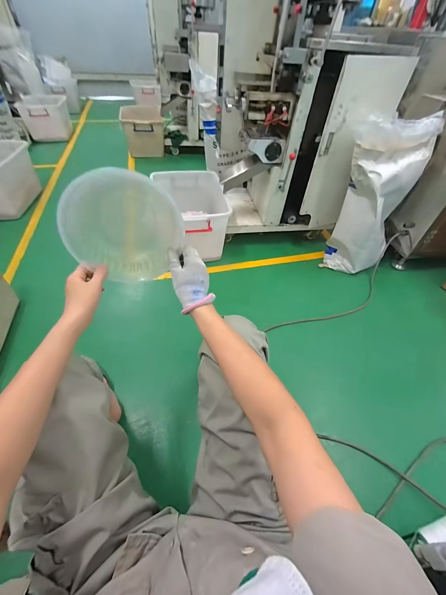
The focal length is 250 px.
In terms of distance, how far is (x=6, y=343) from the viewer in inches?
41.58

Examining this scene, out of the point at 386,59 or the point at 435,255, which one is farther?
the point at 435,255

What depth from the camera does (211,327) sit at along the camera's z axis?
431 mm

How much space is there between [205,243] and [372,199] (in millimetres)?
799

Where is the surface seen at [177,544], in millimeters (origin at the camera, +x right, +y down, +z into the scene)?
(-63, 339, 342)

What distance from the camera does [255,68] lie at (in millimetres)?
1235

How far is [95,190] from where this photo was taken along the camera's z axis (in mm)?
463

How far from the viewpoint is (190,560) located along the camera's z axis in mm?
305

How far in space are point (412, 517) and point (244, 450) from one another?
72.2cm

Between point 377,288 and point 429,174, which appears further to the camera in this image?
point 377,288

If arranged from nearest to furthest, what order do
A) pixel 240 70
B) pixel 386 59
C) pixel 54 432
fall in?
pixel 54 432, pixel 386 59, pixel 240 70

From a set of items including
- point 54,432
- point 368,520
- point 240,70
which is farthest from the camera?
point 240,70

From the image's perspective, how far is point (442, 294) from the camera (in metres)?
1.43

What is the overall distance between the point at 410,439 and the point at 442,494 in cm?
101.0

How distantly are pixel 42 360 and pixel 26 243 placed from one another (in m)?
1.54

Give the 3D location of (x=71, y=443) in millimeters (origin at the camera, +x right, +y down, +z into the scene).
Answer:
(-228, 220, 375)

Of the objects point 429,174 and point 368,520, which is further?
point 429,174

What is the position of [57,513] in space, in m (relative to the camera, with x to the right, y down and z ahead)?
(-0.242, 0.316, 0.363)

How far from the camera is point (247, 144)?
119.7cm

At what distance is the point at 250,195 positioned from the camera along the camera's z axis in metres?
1.73

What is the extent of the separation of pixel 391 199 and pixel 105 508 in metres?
1.67

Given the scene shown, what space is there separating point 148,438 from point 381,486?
75.9cm

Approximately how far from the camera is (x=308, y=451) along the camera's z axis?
0.30 m
